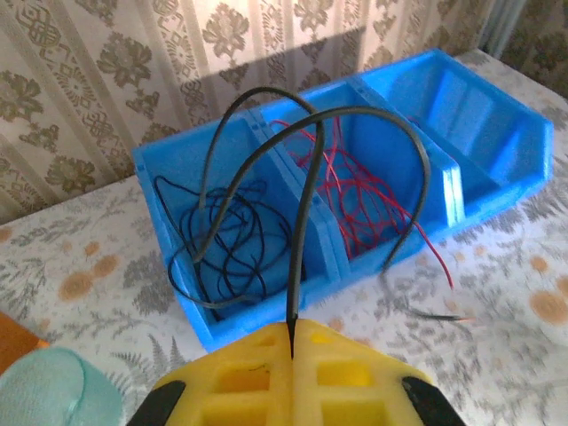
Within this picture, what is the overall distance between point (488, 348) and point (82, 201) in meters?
0.564

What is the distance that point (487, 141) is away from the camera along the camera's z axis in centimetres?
48.0

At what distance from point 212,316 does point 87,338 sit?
147 mm

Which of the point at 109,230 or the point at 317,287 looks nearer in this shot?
the point at 317,287

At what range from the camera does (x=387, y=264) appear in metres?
0.381

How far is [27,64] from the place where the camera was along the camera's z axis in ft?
1.315

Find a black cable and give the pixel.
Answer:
(309, 183)

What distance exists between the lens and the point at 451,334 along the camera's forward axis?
0.372 m

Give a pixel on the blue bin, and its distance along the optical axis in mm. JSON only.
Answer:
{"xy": [257, 319], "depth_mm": 339}

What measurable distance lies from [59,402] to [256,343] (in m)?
0.270

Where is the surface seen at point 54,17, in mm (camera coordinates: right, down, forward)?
(-259, -219, 382)

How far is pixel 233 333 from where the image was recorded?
333 millimetres

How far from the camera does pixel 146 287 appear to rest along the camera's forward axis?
42.3 cm

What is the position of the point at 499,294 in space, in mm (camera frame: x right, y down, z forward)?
(245, 93, 396)

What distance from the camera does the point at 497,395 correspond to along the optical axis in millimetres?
335

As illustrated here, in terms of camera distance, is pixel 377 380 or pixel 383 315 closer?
pixel 377 380

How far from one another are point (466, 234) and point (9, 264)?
0.603 meters

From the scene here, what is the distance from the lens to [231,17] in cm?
47.0

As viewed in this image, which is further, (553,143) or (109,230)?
(553,143)
